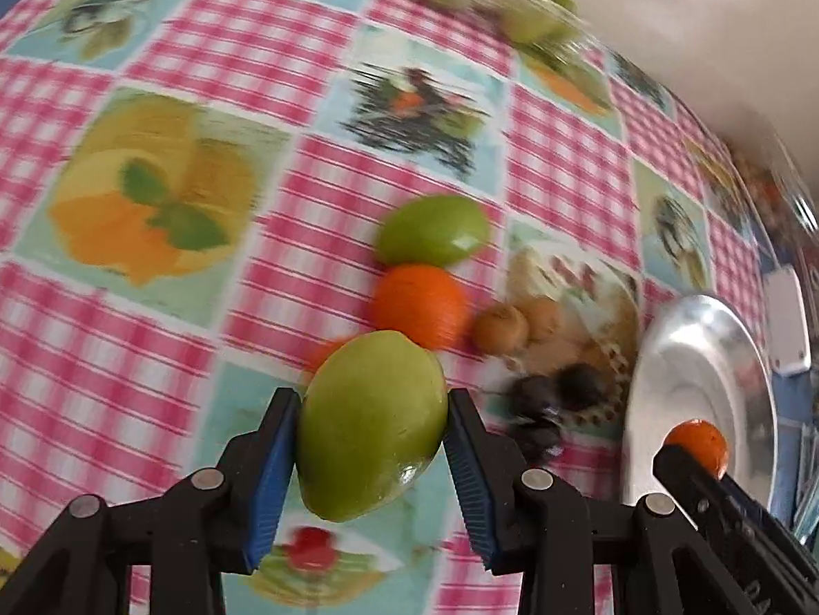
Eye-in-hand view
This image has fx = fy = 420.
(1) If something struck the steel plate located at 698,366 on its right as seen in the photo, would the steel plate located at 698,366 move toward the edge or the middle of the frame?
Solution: The middle
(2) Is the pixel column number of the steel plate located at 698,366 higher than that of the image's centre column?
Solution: Yes
